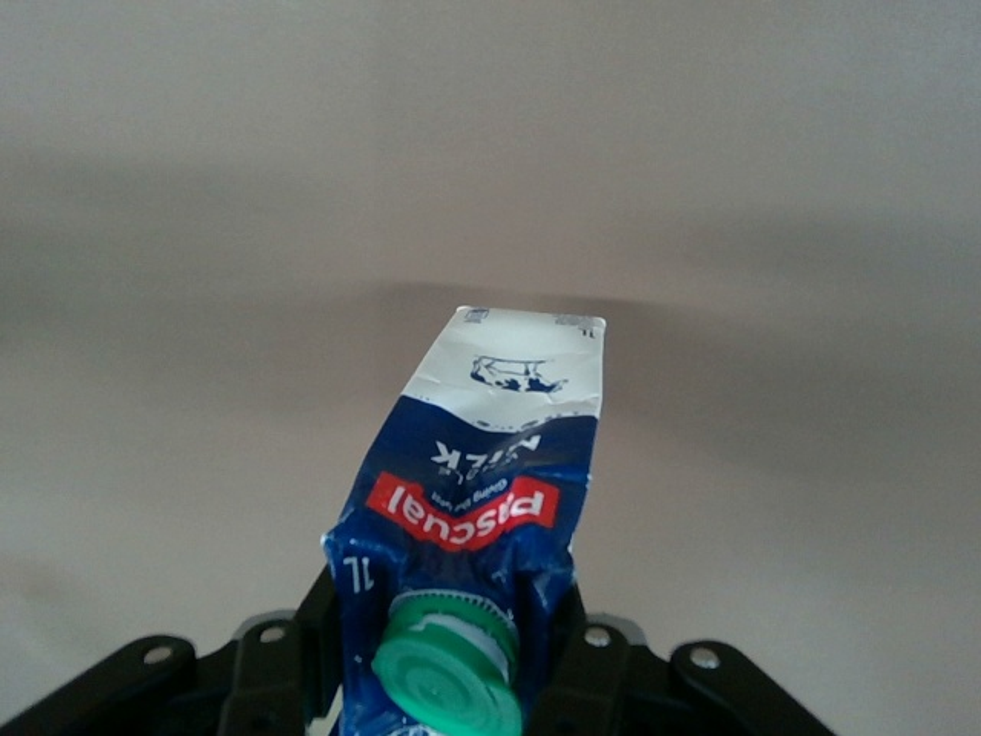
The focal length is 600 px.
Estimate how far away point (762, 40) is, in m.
0.318
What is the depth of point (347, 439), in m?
0.461
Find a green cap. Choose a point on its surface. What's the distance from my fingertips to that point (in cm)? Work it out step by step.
Where the fingertips would meet: pixel (455, 586), depth ~ 16.4 cm
Green cap: pixel (445, 663), depth ~ 11.1 cm
Ahead = object depth - fingertip depth = 11.1 - 16.4 = -5.3 cm
Right of the fingertips ~ 0.2 cm
Down from the fingertips ~ -0.5 cm
Straight-line distance = sqrt(ahead**2 + right**2 + down**2) = sqrt((-5.3)**2 + 0.2**2 + (-0.5)**2) = 5.3 cm
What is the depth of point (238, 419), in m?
0.463
